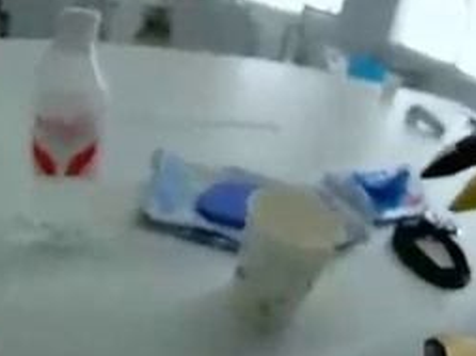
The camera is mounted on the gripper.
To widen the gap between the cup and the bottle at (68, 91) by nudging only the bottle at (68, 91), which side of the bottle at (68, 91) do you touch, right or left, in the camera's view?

right

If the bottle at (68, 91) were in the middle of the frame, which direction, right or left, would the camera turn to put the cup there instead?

right

